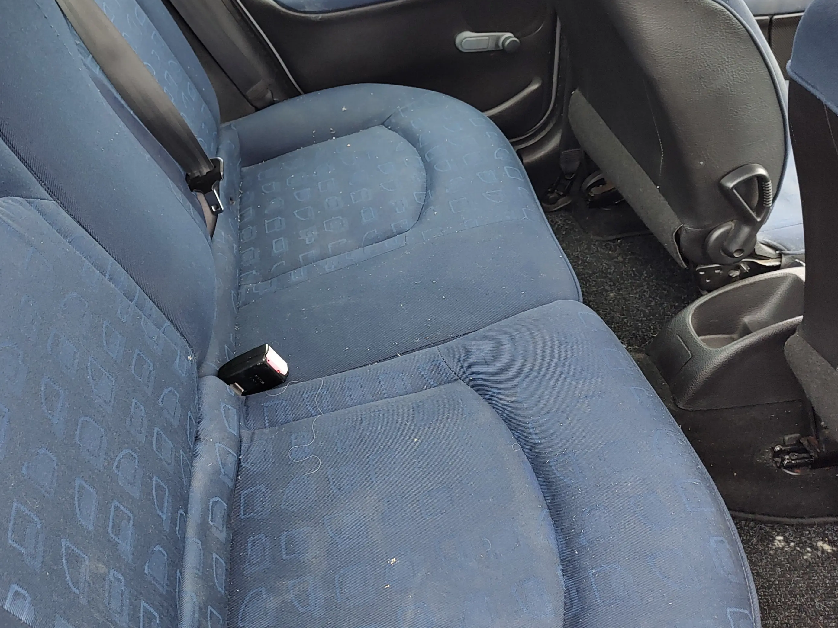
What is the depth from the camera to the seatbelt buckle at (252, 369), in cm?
93.9
